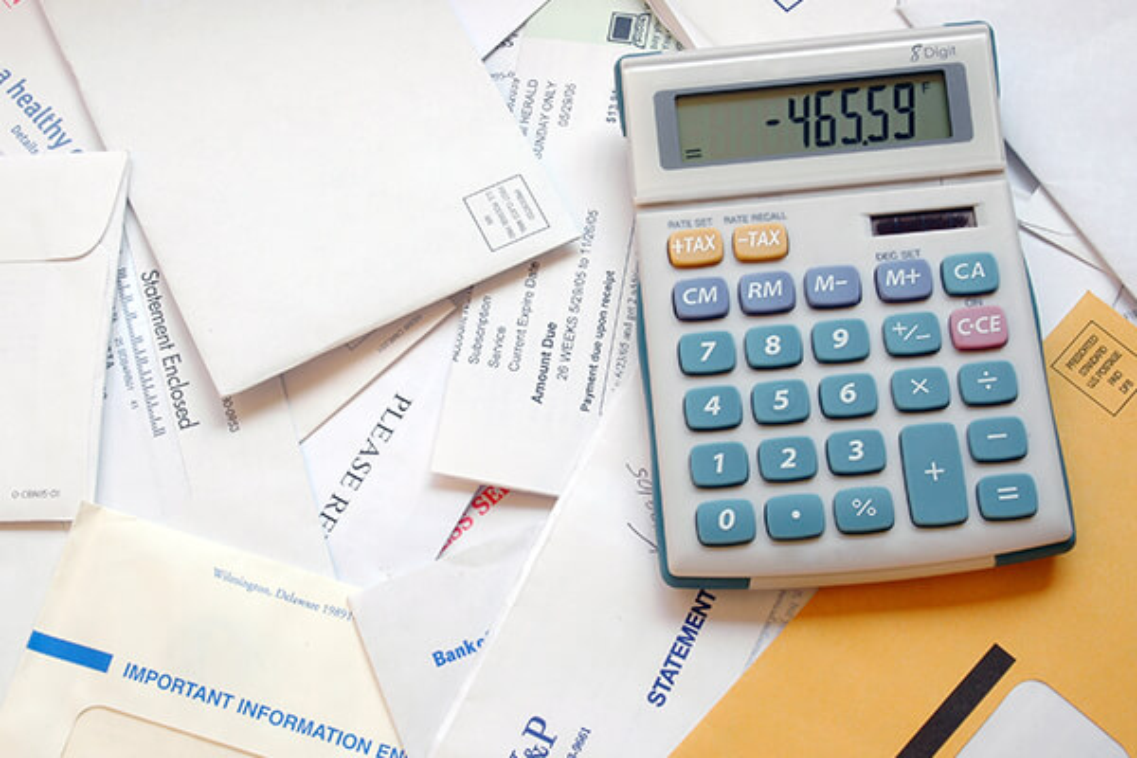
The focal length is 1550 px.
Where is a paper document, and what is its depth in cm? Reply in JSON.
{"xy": [556, 298], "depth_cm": 53.3}
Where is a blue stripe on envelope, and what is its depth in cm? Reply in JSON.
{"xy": [69, 652], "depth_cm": 51.3}
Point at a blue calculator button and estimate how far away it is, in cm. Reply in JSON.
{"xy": [933, 474], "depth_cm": 47.5}
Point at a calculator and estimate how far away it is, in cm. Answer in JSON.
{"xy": [836, 315], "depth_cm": 48.7}
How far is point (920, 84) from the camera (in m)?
0.495
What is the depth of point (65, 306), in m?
0.533
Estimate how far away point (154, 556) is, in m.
0.521
